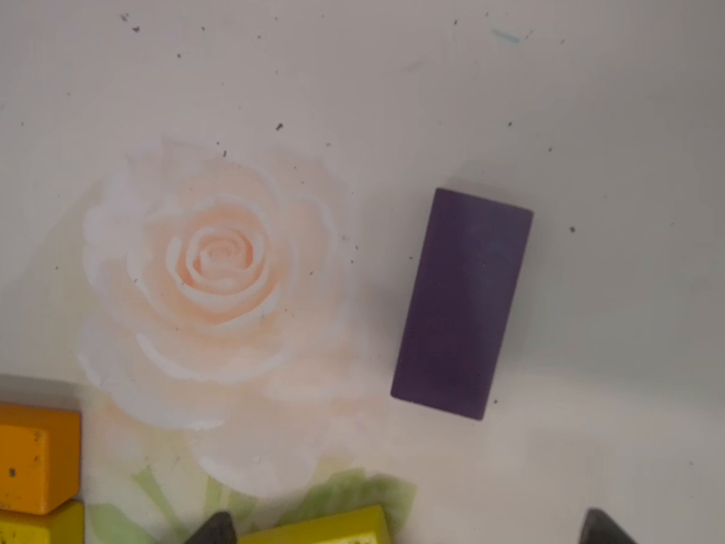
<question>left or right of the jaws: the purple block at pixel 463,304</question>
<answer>right</answer>
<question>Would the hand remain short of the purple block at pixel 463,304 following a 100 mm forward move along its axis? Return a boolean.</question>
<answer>false</answer>
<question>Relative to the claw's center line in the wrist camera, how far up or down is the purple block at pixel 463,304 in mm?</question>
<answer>27 mm up</answer>
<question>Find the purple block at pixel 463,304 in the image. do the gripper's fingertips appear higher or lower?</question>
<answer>lower</answer>
